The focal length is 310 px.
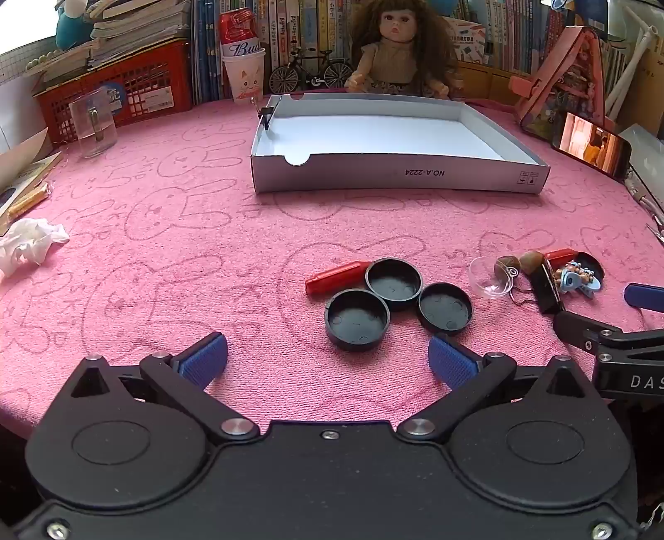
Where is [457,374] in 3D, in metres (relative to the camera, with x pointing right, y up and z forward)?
(0.049, -0.043, 0.107)

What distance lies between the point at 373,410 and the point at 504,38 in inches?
30.07

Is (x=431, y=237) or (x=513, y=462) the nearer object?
(x=513, y=462)

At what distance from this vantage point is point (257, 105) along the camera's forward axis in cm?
48.6

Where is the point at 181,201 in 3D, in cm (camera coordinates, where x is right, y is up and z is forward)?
(-13.4, 5.5, 25.4)

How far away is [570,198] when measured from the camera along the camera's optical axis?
0.934ft

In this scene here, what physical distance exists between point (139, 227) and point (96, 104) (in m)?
0.316

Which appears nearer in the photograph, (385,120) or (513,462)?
(513,462)

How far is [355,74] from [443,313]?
444 millimetres

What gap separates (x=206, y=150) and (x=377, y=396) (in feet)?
1.079

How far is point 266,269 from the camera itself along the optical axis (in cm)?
19.4

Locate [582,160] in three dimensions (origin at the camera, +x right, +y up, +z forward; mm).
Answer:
(440, 176, 383)

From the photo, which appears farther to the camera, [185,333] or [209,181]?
[209,181]

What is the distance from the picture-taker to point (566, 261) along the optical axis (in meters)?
0.195

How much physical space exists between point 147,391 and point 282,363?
0.263ft

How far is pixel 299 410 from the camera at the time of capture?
0.433 ft

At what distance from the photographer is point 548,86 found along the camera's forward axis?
1.204 feet

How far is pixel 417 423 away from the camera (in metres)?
0.061

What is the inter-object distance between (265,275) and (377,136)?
0.251m

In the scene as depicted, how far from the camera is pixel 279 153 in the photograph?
31.1 centimetres

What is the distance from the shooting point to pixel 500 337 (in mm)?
160

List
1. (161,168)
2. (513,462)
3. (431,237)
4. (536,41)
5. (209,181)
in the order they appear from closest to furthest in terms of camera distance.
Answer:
(513,462) < (431,237) < (209,181) < (161,168) < (536,41)

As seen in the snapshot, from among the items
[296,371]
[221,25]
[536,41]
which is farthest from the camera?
[536,41]
